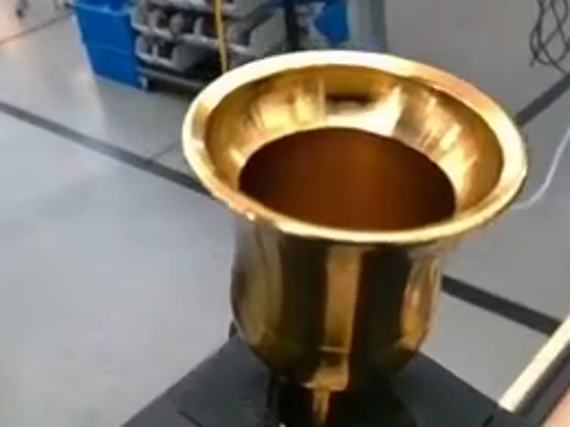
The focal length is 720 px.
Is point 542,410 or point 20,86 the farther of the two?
point 20,86

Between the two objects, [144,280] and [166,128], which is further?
[166,128]

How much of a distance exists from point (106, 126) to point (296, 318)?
3.390 metres

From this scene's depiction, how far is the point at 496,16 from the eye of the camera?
384.8cm

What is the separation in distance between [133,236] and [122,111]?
3.716 ft

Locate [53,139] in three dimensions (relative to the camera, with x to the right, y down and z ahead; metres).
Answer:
(-1.086, -0.344, 3.303)

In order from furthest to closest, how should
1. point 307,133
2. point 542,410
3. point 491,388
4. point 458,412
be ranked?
point 491,388
point 542,410
point 307,133
point 458,412

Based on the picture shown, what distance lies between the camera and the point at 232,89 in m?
0.088

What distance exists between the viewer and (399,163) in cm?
9.4

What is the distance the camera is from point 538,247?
218.6 centimetres

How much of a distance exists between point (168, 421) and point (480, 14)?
4.119 meters

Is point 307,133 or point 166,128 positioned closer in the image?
point 307,133

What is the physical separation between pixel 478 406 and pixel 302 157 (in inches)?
1.51

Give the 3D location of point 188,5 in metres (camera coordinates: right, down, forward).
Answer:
(-0.425, -0.900, 3.100)

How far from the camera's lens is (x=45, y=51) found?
4418 millimetres

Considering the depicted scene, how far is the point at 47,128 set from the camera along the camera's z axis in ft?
11.287

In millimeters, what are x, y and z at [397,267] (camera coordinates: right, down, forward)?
(11, 6, 74)

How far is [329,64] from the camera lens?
0.093 m

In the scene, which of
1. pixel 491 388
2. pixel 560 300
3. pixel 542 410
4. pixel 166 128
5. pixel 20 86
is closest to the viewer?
pixel 542 410

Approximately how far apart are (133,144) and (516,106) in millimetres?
1631

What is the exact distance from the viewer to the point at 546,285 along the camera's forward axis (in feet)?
6.665

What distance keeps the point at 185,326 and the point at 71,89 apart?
2.183 meters

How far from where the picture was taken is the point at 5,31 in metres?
4.921
